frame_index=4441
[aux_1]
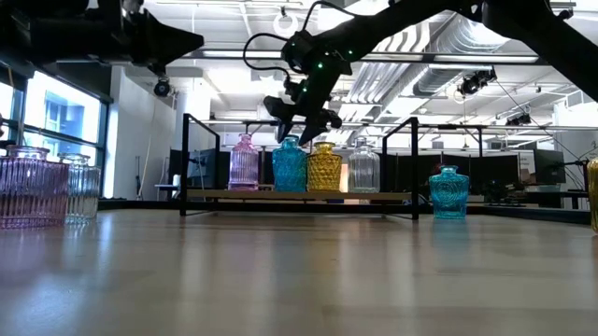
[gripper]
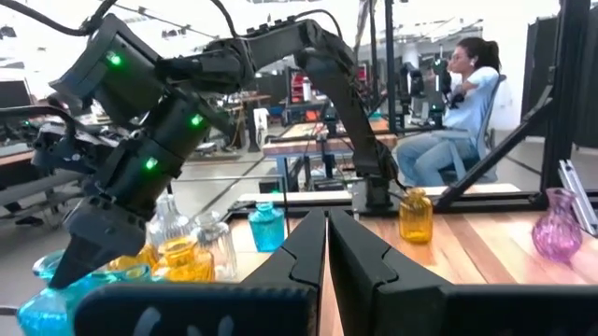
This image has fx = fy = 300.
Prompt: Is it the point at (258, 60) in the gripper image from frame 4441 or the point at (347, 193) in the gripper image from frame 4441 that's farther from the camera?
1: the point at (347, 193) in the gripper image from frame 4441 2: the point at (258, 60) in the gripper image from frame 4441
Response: 1

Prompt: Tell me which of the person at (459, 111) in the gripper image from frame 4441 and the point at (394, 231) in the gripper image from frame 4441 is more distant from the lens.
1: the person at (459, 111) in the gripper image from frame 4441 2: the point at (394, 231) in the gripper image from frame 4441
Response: 1

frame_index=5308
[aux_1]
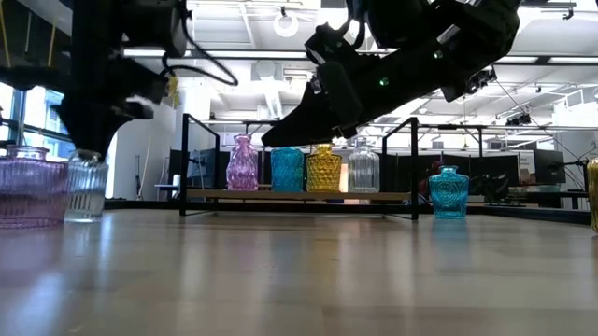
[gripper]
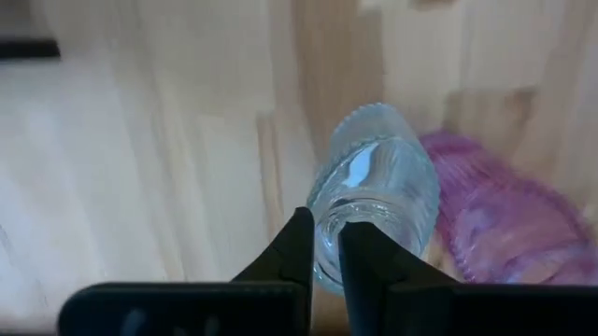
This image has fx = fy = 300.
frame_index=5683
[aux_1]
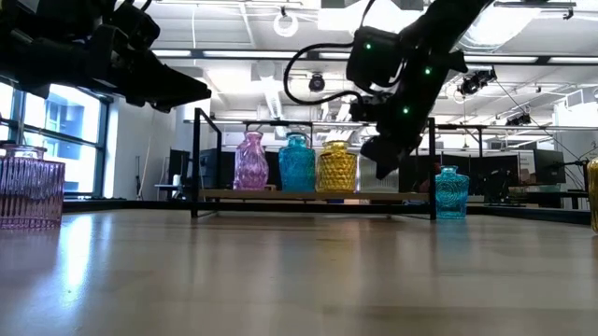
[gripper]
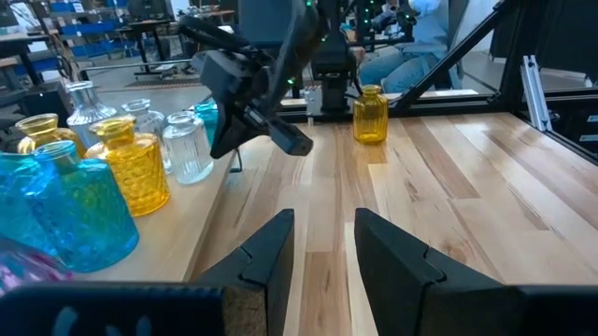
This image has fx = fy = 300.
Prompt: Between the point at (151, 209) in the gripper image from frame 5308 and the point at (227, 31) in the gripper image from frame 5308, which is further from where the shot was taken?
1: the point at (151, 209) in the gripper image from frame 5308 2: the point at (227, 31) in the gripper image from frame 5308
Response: 1

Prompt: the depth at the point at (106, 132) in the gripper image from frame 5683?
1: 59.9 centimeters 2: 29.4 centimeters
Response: 2

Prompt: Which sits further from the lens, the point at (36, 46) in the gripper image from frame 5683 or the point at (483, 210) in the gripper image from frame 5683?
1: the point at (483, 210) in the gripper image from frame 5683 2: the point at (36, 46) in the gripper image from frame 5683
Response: 2

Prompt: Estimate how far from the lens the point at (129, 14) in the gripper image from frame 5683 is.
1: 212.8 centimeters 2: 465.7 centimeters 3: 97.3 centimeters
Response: 2

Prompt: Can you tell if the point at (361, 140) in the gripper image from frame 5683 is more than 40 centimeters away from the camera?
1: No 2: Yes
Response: 2

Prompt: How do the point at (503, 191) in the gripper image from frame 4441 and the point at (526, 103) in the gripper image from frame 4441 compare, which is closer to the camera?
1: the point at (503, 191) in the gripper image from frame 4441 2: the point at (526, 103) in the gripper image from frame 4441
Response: 1

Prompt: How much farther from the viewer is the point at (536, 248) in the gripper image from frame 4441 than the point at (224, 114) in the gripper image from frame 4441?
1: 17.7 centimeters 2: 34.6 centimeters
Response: 1

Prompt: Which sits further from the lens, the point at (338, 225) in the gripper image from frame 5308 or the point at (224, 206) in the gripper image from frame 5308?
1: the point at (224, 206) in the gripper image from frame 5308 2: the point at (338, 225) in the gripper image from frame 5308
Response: 1

